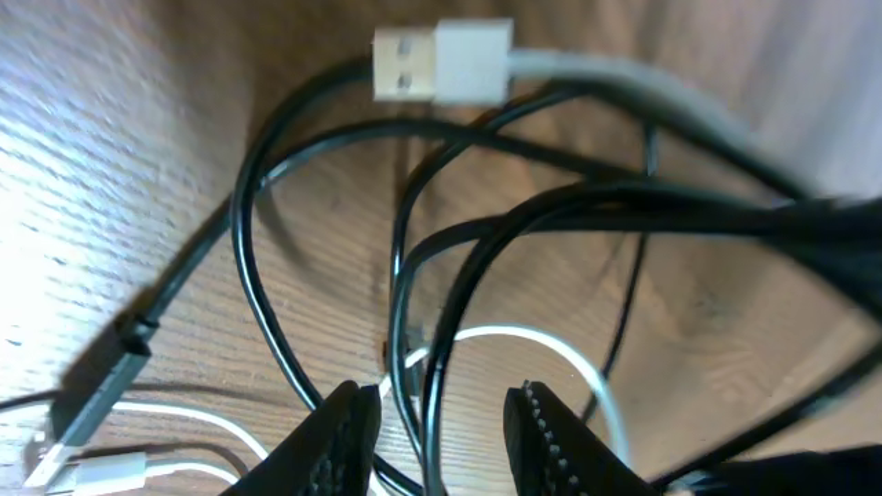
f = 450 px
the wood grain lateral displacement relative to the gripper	Left 6.3 cm.
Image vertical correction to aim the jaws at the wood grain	Up.
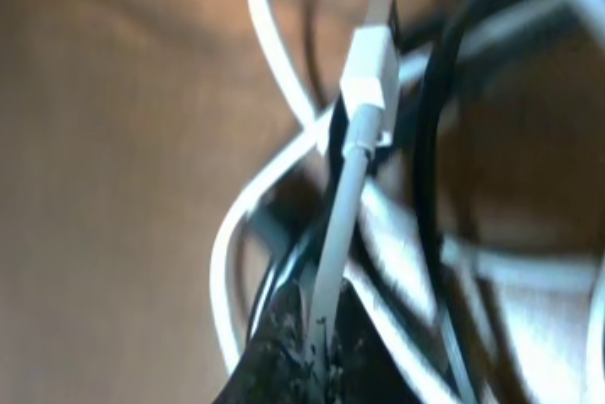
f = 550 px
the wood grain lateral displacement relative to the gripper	Left 9.3 cm.
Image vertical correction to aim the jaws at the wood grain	Up.
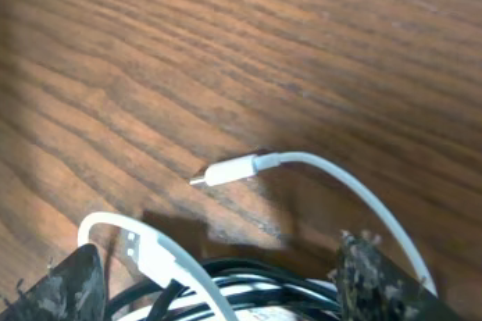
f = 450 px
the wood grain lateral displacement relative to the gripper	Left 6.8 cm.
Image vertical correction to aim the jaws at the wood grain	Up.
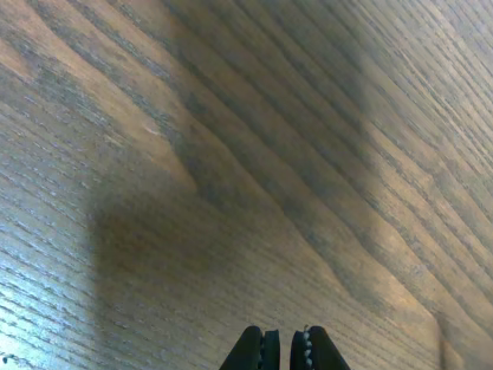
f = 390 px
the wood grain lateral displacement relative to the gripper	Left 3.0 cm.
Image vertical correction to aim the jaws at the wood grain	Up.
